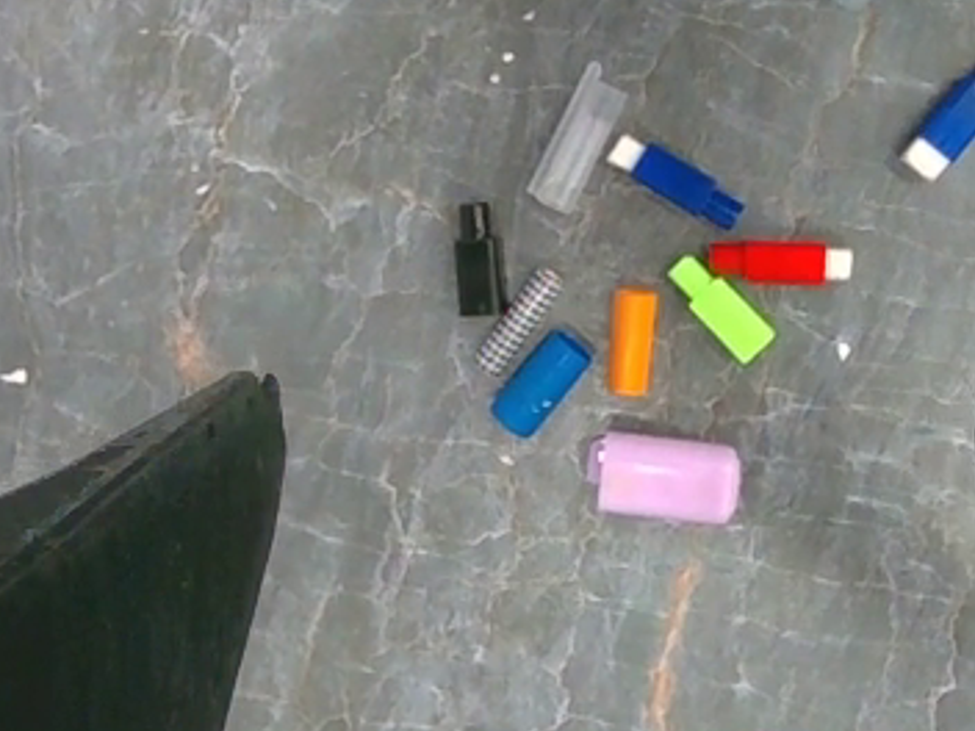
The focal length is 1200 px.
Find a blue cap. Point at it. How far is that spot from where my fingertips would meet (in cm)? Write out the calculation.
Where the fingertips would meet: at (623, 394), depth: about 14.9 cm
Blue cap: at (535, 391), depth: about 35.0 cm
Ahead = object depth - fingertip depth = 35.0 - 14.9 = 20.1 cm
Right of the fingertips: about -2.8 cm
Down from the fingertips: about 2.4 cm
Distance = sqrt(ahead^2 + right^2 + down^2) = sqrt(20.1^2 + (-2.8)^2 + 2.4^2) = 20.4 cm
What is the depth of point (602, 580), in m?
0.37
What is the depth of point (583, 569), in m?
0.37
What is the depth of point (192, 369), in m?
0.37
